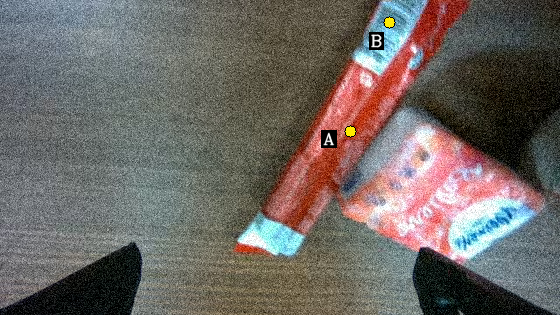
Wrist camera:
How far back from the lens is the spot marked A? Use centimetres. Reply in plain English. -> I'd estimate 12.2 cm.
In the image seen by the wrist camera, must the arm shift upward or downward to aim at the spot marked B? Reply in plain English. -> Up, as the camera sees it.
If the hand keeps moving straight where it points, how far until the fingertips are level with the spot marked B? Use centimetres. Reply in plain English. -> Something like 4.6 cm.
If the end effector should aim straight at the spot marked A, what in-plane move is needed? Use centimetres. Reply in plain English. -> Slide 3.1 cm to the right and 3.0 cm up.
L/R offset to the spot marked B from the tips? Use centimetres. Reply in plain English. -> Just about 4.2 cm to the right.
